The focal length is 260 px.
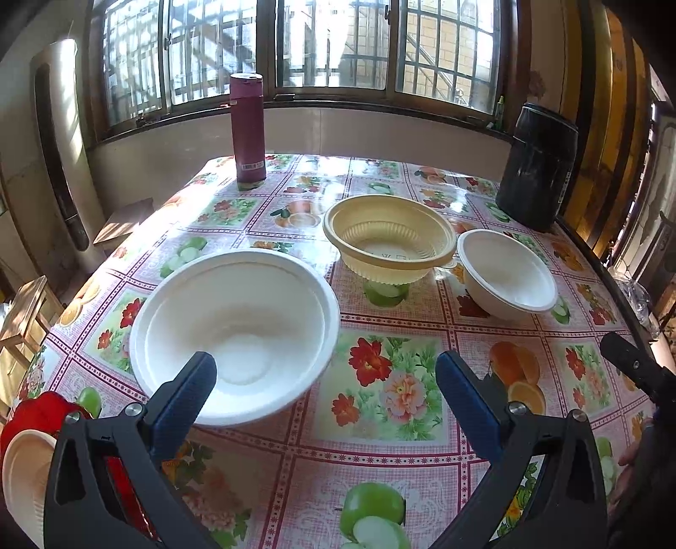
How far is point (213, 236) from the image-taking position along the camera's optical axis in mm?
334

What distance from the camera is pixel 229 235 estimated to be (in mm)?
337

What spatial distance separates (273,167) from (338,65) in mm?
965

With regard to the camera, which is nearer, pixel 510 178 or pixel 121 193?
pixel 510 178

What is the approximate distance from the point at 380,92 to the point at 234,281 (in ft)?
4.236

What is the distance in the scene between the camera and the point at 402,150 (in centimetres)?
111.2

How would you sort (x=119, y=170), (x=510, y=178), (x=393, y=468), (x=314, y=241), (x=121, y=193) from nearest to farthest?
(x=393, y=468) < (x=314, y=241) < (x=510, y=178) < (x=119, y=170) < (x=121, y=193)

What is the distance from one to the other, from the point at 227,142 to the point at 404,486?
57.46 inches

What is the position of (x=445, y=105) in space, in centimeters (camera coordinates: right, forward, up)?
(61.4, 101.3, 87.1)

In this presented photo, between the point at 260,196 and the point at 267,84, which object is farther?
the point at 267,84

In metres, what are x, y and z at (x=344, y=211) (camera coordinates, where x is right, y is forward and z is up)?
(0.023, 0.308, 0.079)

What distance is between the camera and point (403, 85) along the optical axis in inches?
40.83

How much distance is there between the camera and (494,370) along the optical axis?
0.187 m

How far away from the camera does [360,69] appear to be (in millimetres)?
1011

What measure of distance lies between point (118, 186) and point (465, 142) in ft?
7.064

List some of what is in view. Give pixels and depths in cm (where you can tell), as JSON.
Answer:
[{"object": "red plate", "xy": [42, 414]}, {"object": "yellow ribbed bowl", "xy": [389, 237], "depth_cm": 33.2}, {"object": "floral fruit-print cloth", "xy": [380, 444], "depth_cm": 15.0}, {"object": "maroon flask", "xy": [248, 131], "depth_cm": 42.1}, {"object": "smaller white bowl", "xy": [507, 270], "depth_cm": 26.4}, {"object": "cream plate", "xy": [25, 473]}]

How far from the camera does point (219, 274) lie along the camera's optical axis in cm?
21.6

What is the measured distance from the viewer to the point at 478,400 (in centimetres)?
7.1
